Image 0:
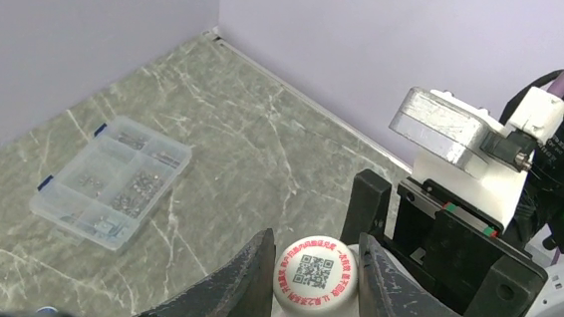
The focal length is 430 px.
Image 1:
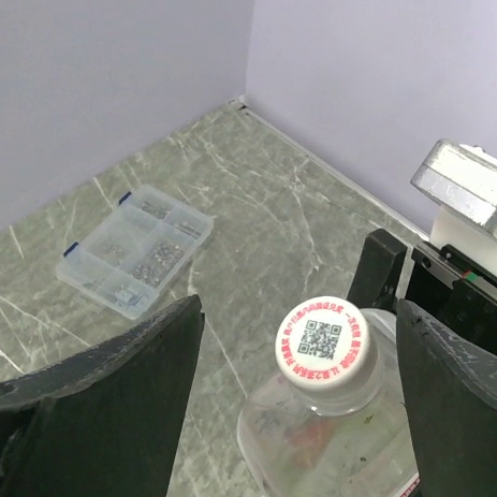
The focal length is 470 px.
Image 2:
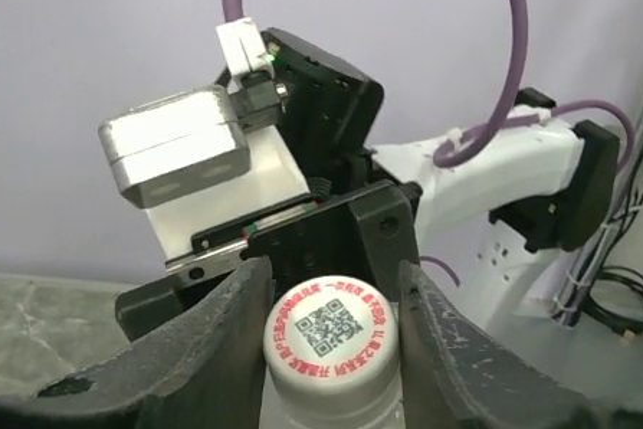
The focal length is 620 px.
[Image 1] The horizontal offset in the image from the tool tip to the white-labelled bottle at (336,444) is 1.3 cm right.
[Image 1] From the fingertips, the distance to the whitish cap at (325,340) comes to 1.6 cm.
